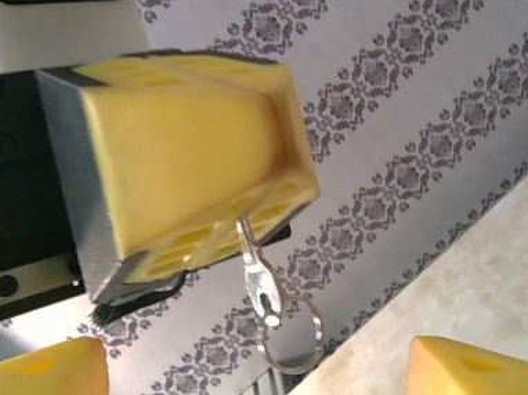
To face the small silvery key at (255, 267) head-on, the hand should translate 0.000 metres left and 0.004 metres up.
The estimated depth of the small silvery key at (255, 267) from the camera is 0.111 metres.
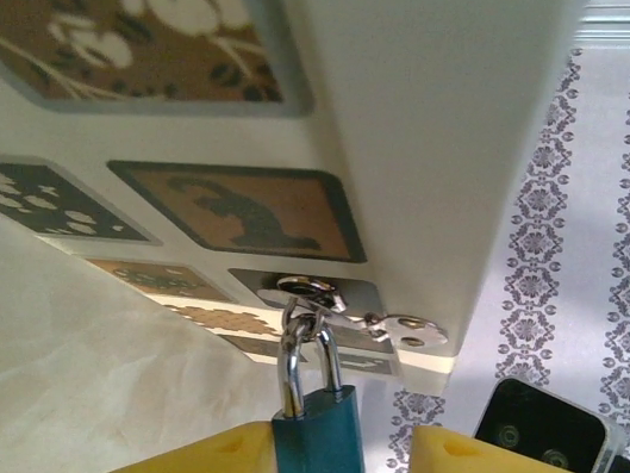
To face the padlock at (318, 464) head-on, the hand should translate 0.005 metres left and 0.001 metres down.
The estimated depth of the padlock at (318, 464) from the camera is 0.092 metres.
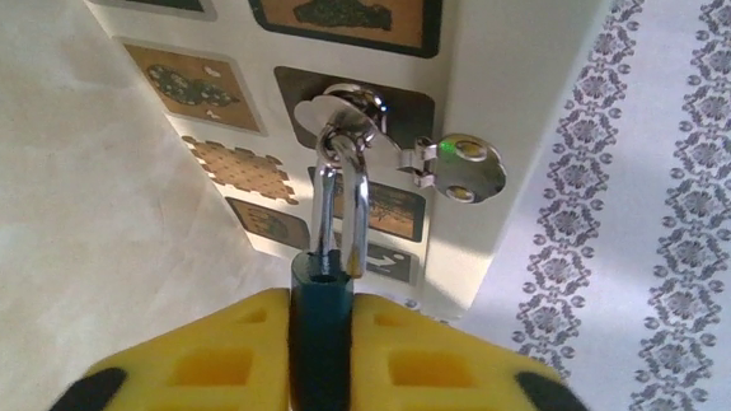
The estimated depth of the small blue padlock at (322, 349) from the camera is 0.080 metres.
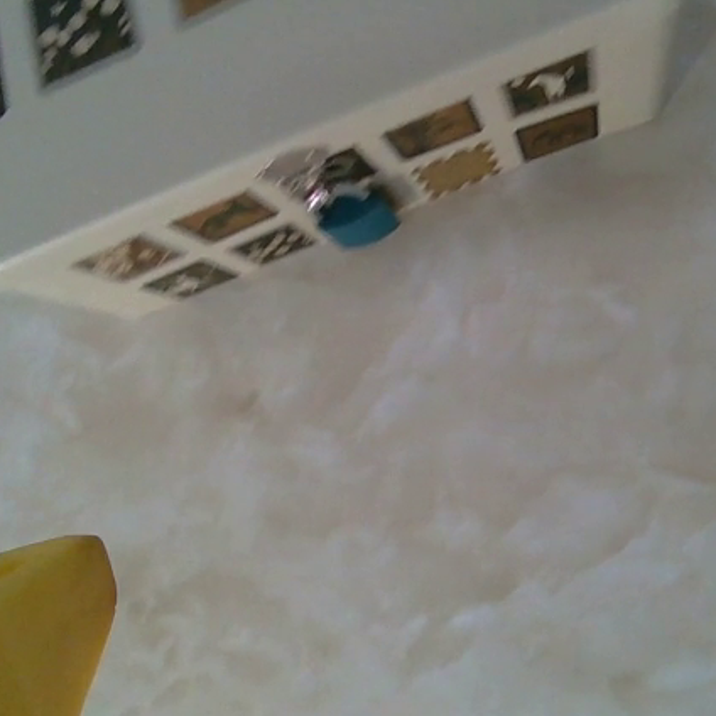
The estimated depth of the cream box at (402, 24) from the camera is 0.177 metres.
